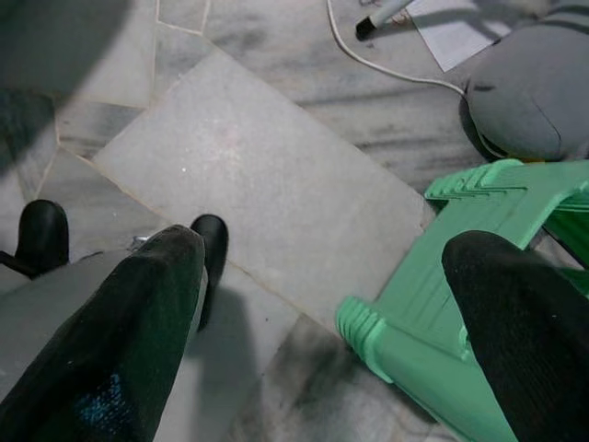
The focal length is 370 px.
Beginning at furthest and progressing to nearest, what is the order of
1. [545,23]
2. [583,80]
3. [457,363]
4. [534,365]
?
[545,23] → [583,80] → [457,363] → [534,365]

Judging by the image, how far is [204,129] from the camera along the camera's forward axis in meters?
0.632

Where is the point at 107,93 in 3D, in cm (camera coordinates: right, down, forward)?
(-31.4, -20.6, 61.0)

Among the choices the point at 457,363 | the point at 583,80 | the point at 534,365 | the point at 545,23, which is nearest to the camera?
the point at 534,365

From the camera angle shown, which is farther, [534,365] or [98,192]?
[98,192]

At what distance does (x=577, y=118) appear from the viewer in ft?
1.783

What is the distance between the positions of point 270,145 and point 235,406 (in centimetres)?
45.2

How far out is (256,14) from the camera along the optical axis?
64.7 centimetres

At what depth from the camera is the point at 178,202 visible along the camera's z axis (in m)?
0.625

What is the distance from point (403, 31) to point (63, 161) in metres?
0.636

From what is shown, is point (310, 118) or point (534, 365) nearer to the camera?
point (534, 365)

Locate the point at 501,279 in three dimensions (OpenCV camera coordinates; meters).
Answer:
(0.042, 0.013, 0.075)

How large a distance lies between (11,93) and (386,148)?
634 mm

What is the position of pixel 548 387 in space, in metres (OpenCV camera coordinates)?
(0.043, 0.029, 0.062)

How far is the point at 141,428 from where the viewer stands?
2.58 inches

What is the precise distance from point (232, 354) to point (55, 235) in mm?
348

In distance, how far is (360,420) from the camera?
652 mm

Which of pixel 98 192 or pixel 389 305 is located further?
pixel 98 192

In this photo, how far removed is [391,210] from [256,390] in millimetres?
395

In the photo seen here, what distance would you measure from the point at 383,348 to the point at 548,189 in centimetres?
27.4

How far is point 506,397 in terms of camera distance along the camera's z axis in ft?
0.243

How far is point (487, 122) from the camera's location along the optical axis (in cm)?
61.1

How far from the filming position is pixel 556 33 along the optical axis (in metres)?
0.572
